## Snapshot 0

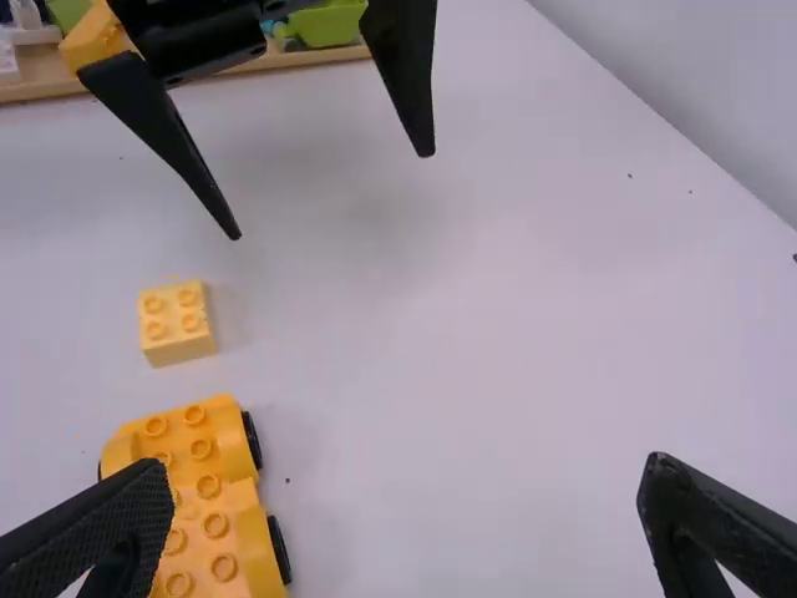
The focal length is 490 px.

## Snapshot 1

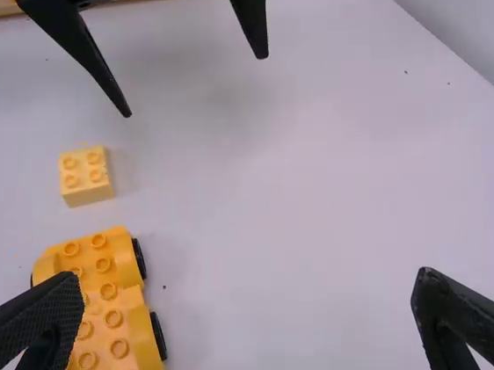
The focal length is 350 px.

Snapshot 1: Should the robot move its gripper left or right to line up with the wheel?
Left.
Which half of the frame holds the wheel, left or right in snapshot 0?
Left.
